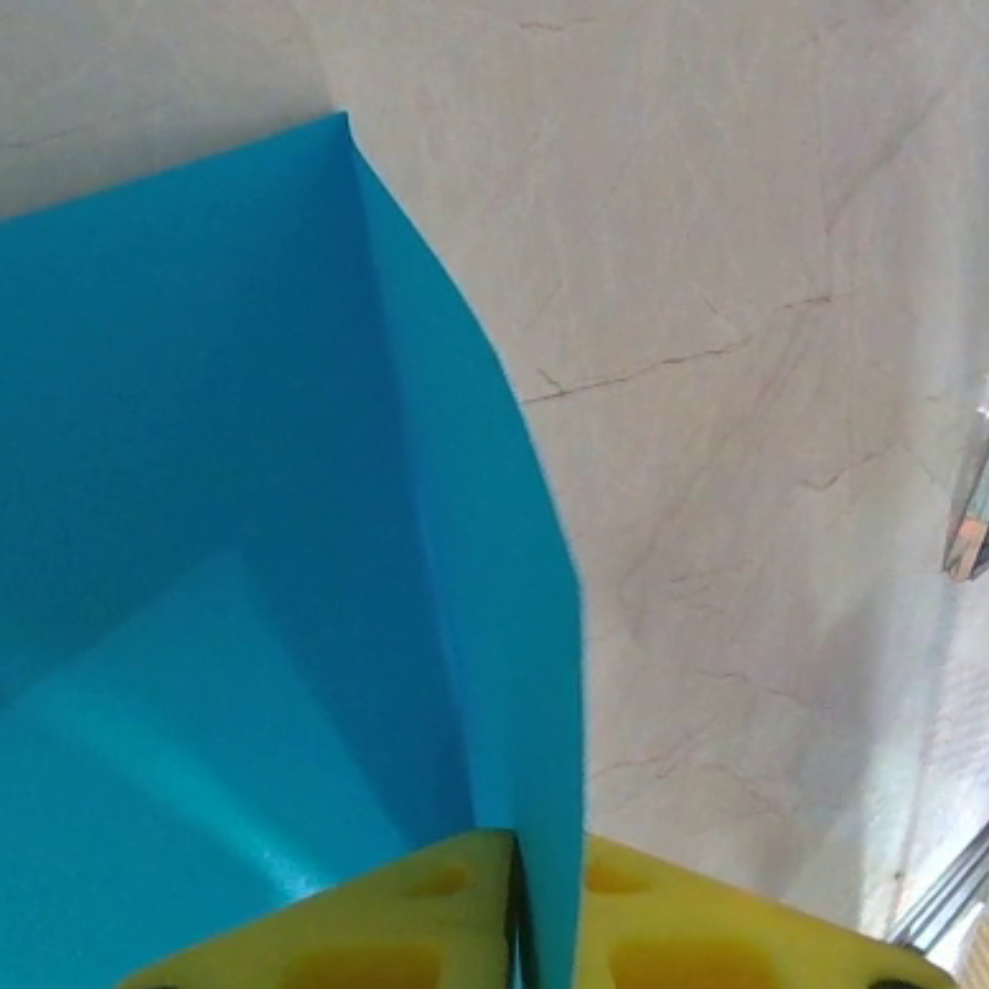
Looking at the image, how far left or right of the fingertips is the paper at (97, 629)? Looks like 0.045 meters to the left.
